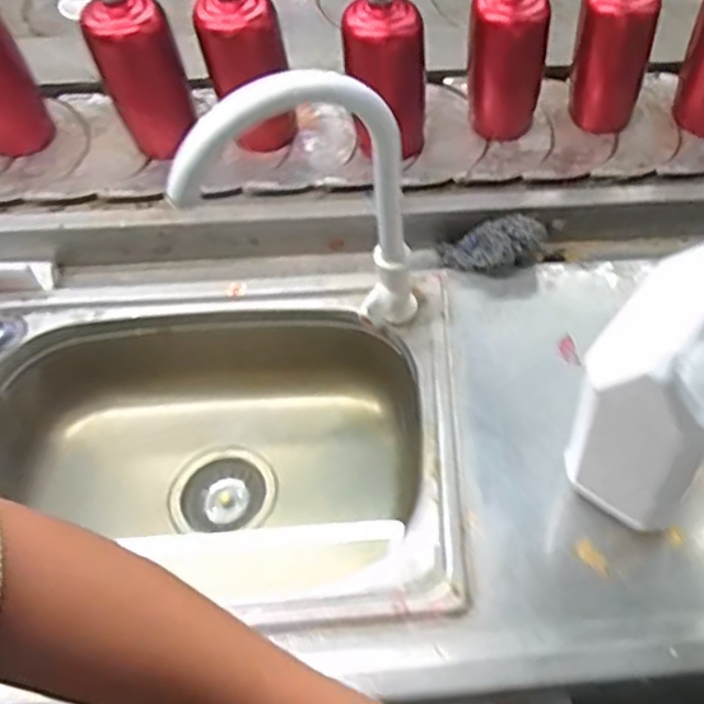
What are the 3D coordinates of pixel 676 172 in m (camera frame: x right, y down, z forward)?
(0.364, -0.202, 0.801)

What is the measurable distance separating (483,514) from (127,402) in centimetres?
41.1

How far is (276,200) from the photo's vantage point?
850 mm

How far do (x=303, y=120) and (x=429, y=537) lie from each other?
50.6 centimetres

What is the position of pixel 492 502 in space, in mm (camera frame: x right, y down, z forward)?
(124, 132, 655)

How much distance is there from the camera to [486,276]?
30.82 inches

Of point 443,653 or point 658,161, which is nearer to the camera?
point 443,653

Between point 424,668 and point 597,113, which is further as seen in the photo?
point 597,113

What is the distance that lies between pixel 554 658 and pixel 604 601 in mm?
62

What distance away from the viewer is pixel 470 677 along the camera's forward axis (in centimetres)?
57.6

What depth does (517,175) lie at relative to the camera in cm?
81.8

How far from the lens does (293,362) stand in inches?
31.98

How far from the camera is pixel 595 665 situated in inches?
22.60

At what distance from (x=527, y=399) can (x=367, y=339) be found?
0.18 m

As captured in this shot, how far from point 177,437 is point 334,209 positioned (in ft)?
0.97

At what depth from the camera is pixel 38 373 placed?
0.84 meters

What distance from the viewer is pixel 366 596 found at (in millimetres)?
618

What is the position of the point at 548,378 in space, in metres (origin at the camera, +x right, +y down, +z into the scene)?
(0.188, 0.025, 0.702)

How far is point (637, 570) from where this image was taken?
60.8 cm

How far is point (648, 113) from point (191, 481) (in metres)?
0.66

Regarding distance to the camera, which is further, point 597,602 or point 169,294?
point 169,294
